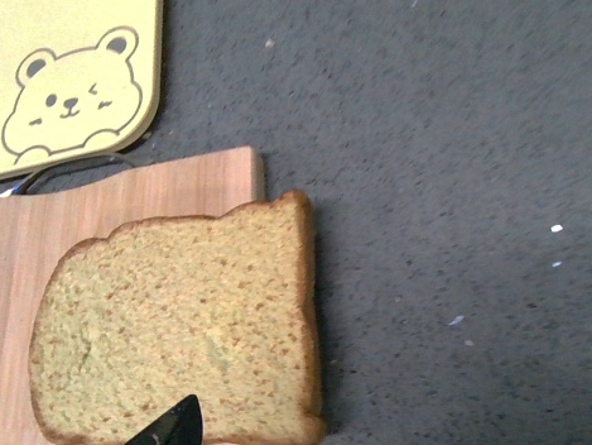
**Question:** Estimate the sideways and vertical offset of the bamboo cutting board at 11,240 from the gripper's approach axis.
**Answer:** 21.3 centimetres to the left and 4.8 centimetres down

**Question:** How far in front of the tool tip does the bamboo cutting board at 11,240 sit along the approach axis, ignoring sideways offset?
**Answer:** roughly 19.4 centimetres

